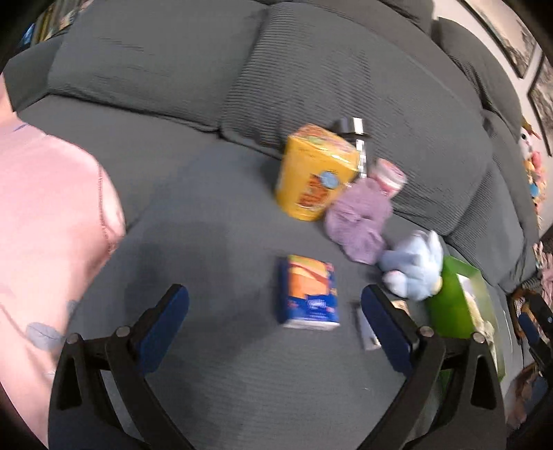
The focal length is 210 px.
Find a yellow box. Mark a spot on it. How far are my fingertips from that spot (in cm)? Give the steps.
Where the fingertips would meet: at (276, 282), depth ≈ 13.1 cm
Yellow box: at (319, 161), depth ≈ 24.0 cm
Ahead = object depth - fingertip depth = 24.0 - 13.1 = 10.9 cm
Right of the fingertips ≈ 5.1 cm
Down from the fingertips ≈ -11.1 cm
Distance = √(ahead² + right² + down²) = √(10.9² + 5.1² + (-11.1)²) = 16.4 cm
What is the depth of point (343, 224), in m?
0.28
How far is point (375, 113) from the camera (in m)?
0.32
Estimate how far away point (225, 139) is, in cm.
41.1
